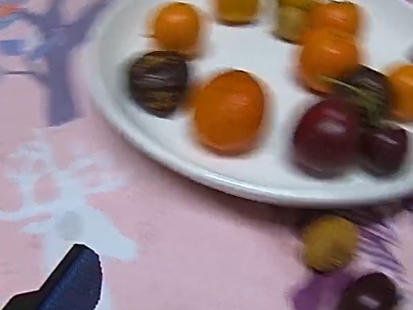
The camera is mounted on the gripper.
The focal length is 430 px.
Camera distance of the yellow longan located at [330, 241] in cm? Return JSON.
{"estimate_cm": 18}
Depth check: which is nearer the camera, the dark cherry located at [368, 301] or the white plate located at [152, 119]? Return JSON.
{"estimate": "dark cherry"}
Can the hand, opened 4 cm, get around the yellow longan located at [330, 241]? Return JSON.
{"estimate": true}
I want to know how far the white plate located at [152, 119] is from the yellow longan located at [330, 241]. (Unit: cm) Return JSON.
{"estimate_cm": 12}
